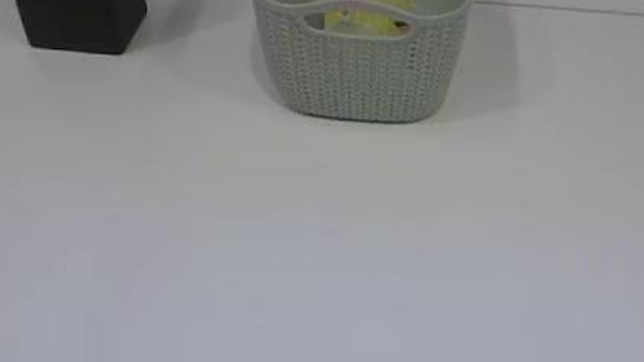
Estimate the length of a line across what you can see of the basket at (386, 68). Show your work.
True size ≈ 13.8 cm
Opposite edges: (260, 37), (462, 37)
Size in the image = 462 - 260 = 202 px
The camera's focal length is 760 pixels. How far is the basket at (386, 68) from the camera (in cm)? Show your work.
Distance from the camera = focal length · true size / size in the image = 760 · 13.8 / 202 = 51.9 cm
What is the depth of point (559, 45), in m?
0.652
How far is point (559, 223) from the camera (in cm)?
50.2
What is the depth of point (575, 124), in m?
0.578
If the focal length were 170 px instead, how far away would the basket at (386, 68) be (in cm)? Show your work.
Distance from the camera = focal length · true size / size in the image = 170 · 13.8 / 202 = 11.6 cm
